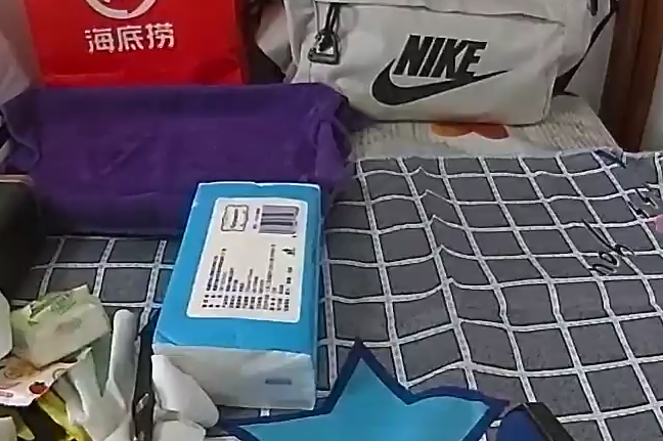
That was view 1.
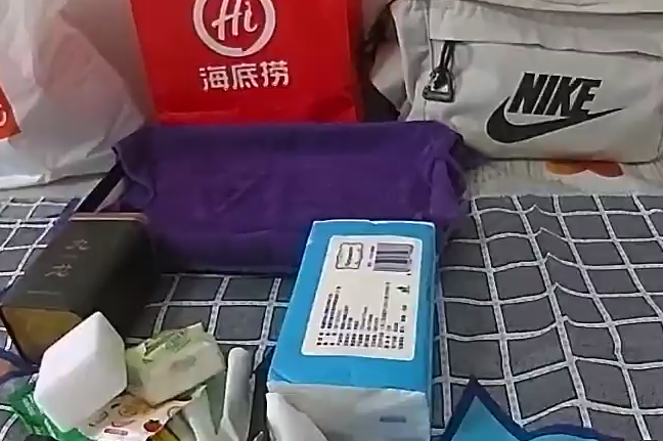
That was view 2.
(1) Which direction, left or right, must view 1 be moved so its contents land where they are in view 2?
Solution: right
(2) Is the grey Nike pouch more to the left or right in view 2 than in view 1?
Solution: right
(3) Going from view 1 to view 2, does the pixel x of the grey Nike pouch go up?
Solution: yes
